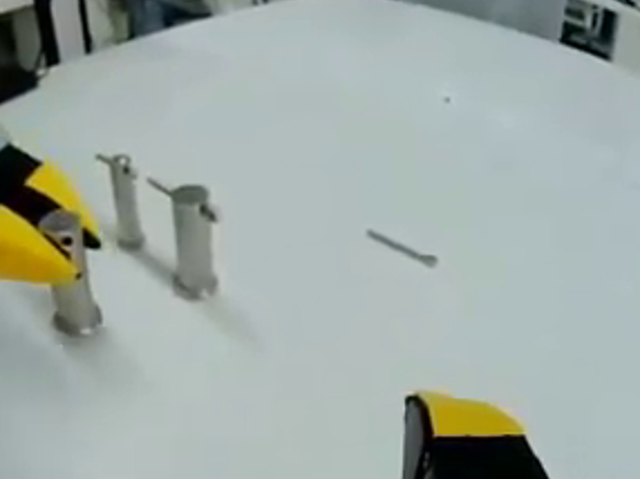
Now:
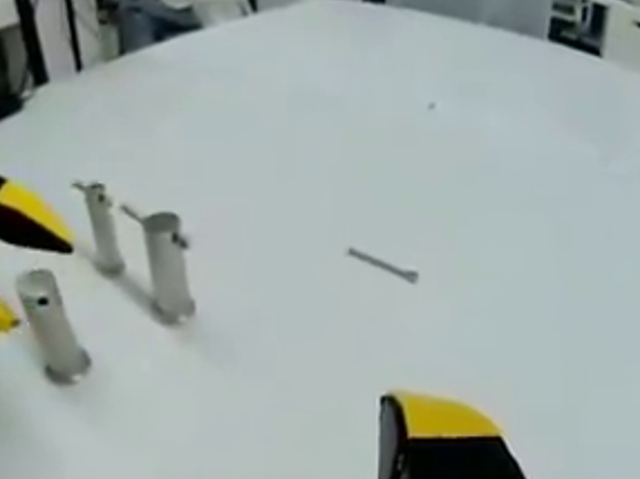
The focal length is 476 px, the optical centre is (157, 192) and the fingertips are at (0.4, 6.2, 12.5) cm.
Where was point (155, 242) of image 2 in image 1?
[182, 215]
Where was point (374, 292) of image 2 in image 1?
[393, 275]
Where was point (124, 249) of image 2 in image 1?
[146, 223]
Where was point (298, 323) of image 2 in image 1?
[319, 302]
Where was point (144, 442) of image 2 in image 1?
[165, 413]
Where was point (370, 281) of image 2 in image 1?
[388, 264]
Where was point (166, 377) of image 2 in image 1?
[187, 349]
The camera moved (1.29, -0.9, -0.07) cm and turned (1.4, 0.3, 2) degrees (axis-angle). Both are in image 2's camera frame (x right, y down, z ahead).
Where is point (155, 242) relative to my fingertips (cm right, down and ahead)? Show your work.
In image 1: (182, 215)
Lens distortion: small
With the camera's turn undone = (182, 215) rotated by (-1.4, -0.3, -2) degrees = (181, 226)
Parallax in x = 181 - 155 = 26 px
Pixels from centre = 181 - 157 = 24 px
Depth = (focal length * move right - pixels from centre * move ahead) / parallax = (476 * 1.29 - 24 * (-0.07)) / 26 = (614.04 - (-1.68)) / 26 = 615.72 / 26 = 23.7 cm
Right of the camera = (x - centre x) * depth / focal length = (155 - 157) * 23.7 / 476 = -0.1 cm
Down from the camera = (y - centre y) * depth / focal length = (242 - 192) * 23.7 / 476 = 2.5 cm
Offset = (right, down, depth) - fingertips = (-0.1, 2.5, 23.7) - (0.4, 6.2, 12.5) = (-0.5, -3.7, 11.2) cm
Between the fingers? no
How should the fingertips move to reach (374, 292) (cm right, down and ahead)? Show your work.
In image 1: (393, 275)
Lens distortion: too large to triangulate
Depth by eye ~ 26.0 cm
Right of the camera ~ 13.0 cm
Down from the camera ~ 6.0 cm
Offset = (right, down, depth) - fingertips = (13.0, 6.0, 26.0) - (0.4, 6.2, 12.5) = (12.6, -0.2, 13.5) cm
Between the fingers? no
